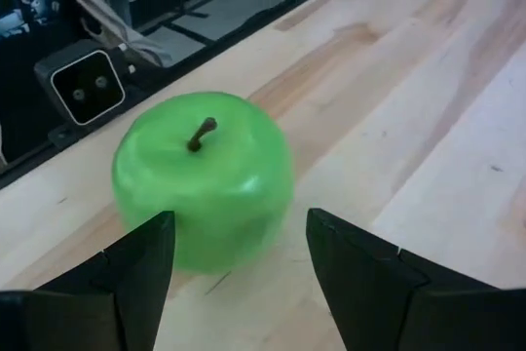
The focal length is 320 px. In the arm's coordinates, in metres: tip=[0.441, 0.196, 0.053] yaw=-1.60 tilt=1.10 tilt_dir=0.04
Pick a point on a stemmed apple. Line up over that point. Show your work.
Stemmed apple: at (203, 180)
Where the gripper would land: (252, 258)
Error right in the image: about -0.014 m
Error up in the image: about 0.016 m
Image right, in the arm's axes = (cos(yaw), sin(yaw)) = (cos(-1.60), sin(-1.60)) = (-0.029, -1.000)
Image up, in the arm's axes = (-sin(yaw), cos(yaw)) = (1.000, -0.029)
Move = error right * image right + error up * image up = -0.014 * (-0.029, -1.000) + 0.016 * (1.000, -0.029) = (0.016, 0.014) m
Target = tip + move = (0.441, 0.196) + (0.016, 0.014) = (0.457, 0.210) m
Length of the move = sqrt(0.016^2 + 0.014^2) = 0.021 m
Already lined up (within 0.02 m)? 0.021 >= 0.02, so no
